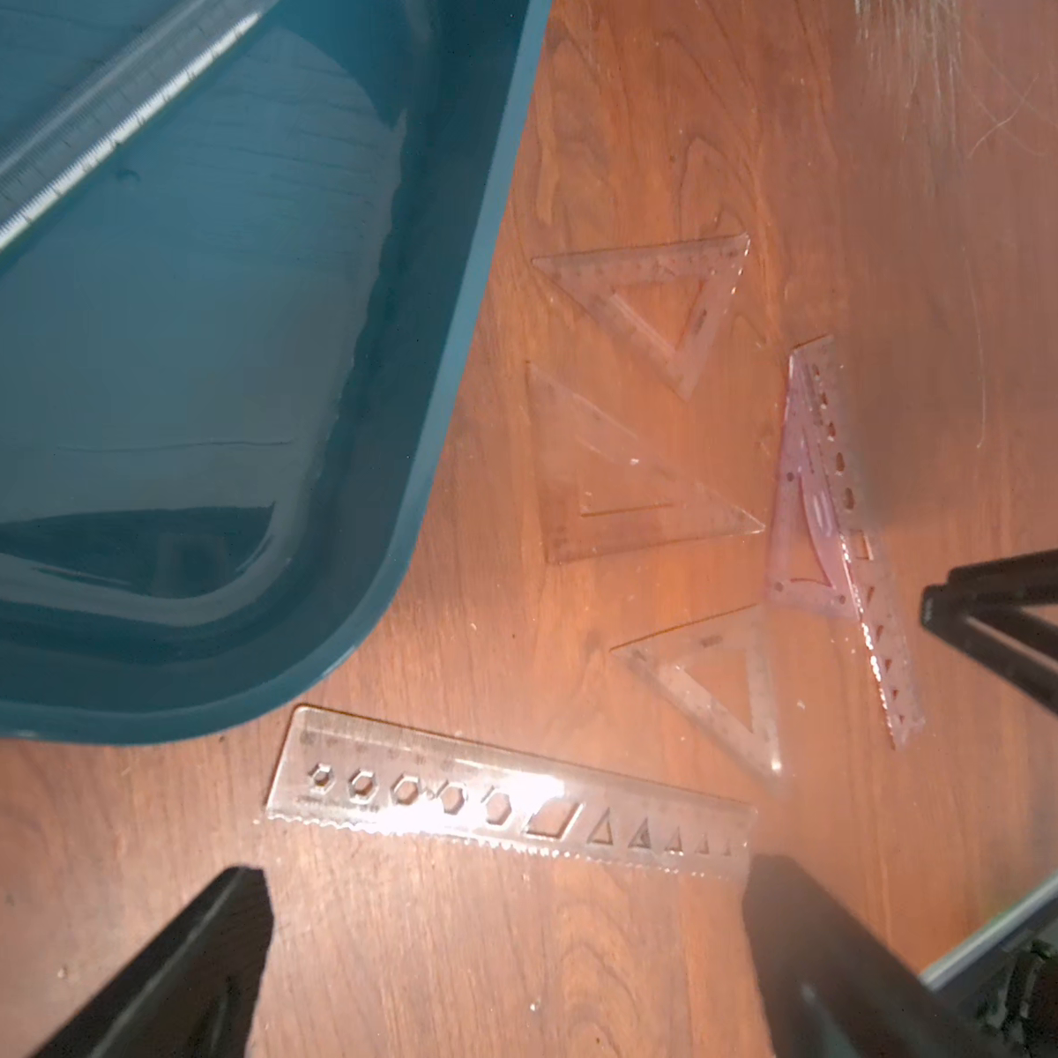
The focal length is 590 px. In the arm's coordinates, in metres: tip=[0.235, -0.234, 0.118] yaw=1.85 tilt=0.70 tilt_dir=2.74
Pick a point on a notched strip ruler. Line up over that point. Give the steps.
Notched strip ruler: at (369, 777)
Going straight down, the gripper lands at: (356, 724)
Error right in the image ≈ 0.005 m
Error up in the image ≈ -0.016 m
Image right, in the arm's axes = (cos(yaw), sin(yaw)) = (cos(1.85), sin(1.85)) = (-0.276, 0.961)
Image up, in the arm's axes = (-sin(yaw), cos(yaw)) = (-0.961, -0.276)
Move = error right * image right + error up * image up = 0.005 * (-0.276, 0.961) + (-0.016) * (-0.961, -0.276) = (0.014, 0.009) m
Target = tip + move = (0.235, -0.234) + (0.014, 0.009) = (0.249, -0.225) m
Distance to move = sqrt(0.014^2 + 0.009^2) = 0.017 m
Lined up to begin with (within 0.02 m)? 0.017 < 0.02, so yes
